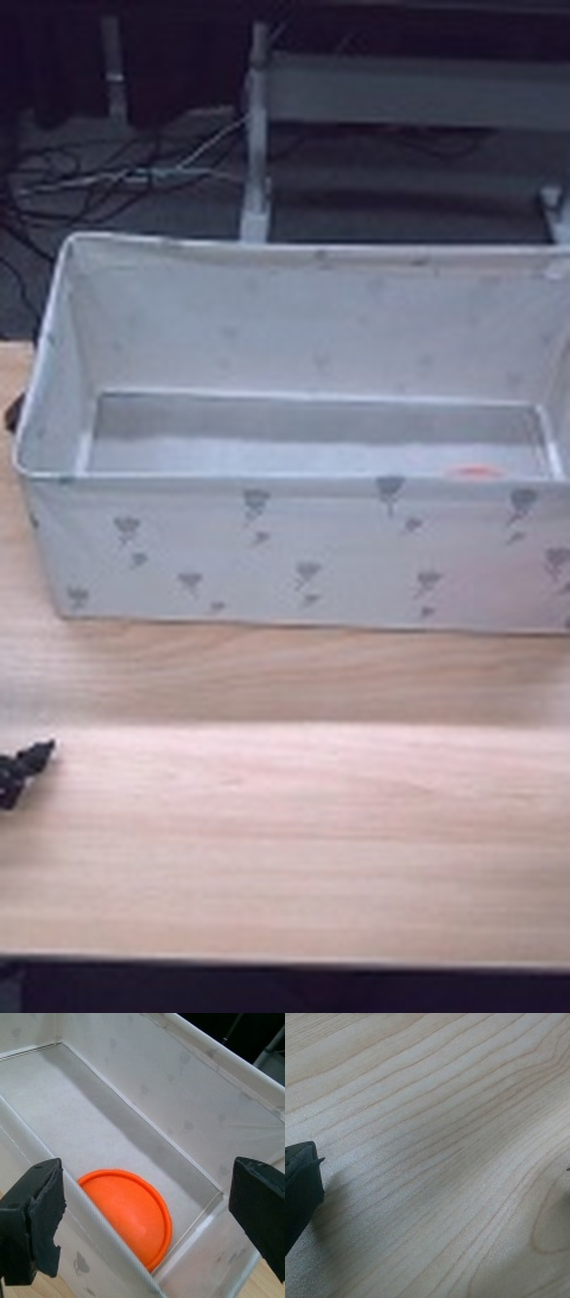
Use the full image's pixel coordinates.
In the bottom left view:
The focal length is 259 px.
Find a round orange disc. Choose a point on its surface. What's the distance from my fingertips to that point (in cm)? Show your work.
Where the fingertips would meet: pixel (146, 1170), depth ≈ 11.2 cm
Round orange disc: pixel (130, 1211), depth ≈ 35.3 cm
Forward = object depth − fingertip depth = 35.3 − 11.2 = 24.1 cm
Right of the fingertips ≈ -0.3 cm
Down from the fingertips ≈ 7.1 cm
Distance = √(forward² + right² + down²) = √(24.1² + (-0.3)² + 7.1²) = 25.1 cm
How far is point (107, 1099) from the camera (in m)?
0.48
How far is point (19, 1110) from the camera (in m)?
0.42
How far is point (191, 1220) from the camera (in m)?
0.38
